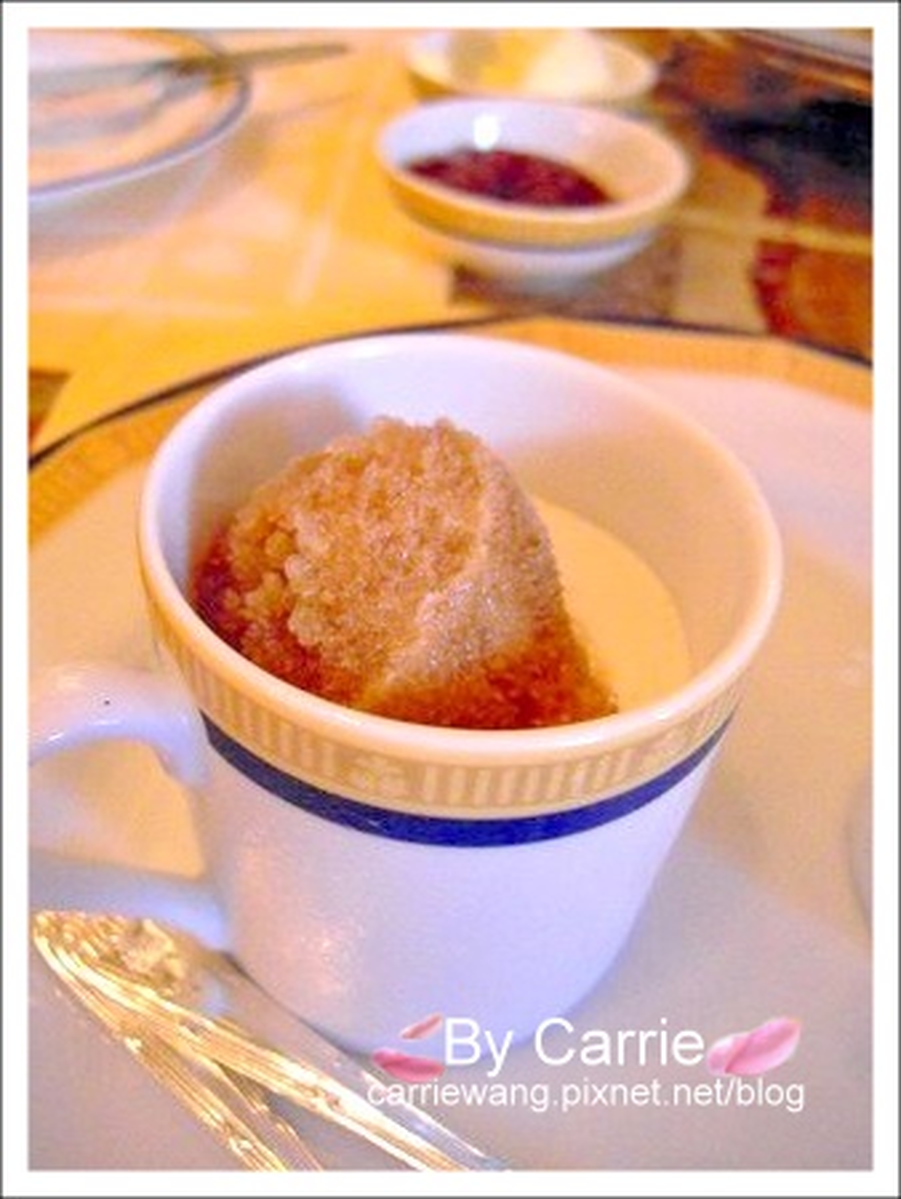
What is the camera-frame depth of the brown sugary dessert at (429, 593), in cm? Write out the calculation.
Edges: (191, 588), (564, 588)
Physical size parallel to the image plane: about 4.2 cm
Size in pixels = 564 - 191 = 373 px
Focal length: about 970 px
Depth = focal length * physical size / size in pixels = 970 * 4.2 / 373 = 10.9 cm
